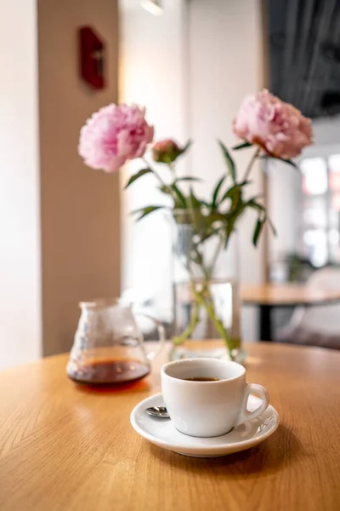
1. Tell me by how much the glass vase at (205, 295) is farther from the camera than the white coffee cup at (208, 396). [centimetres] Round it. Format: JSON
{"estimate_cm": 31}
2. Tell me by how much the glass coffee carafe at (110, 345) is farther from the camera than the white saucer at (200, 444). [centimetres] Round it. Format: JSON
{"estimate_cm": 23}
3. Tell me by how much the surface at (45, 223) is farther from the camera than the brown coffee in carafe at (109, 372). [centimetres] Round it. Format: JSON
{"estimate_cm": 34}
4. Tell me by how much the surface at (12, 287) is farther from the camera than the surface at (189, 433). [centimetres] Round it. Format: JSON
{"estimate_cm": 54}
5. For this image, determine the depth of the surface at (74, 65). [centimetres] Round it. Format: JSON
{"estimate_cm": 137}
